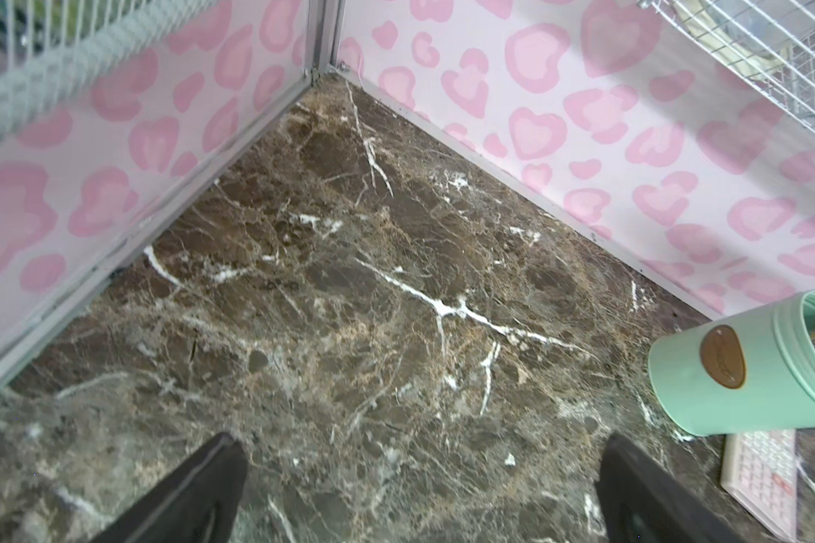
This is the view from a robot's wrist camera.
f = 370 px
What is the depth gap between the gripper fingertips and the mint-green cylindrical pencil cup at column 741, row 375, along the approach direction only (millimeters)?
It's 191 millimeters.
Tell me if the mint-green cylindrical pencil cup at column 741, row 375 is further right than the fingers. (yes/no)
Yes.
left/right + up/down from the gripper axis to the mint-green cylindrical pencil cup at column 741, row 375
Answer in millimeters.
It's 299 millimeters right and 169 millimeters down in the gripper's frame.
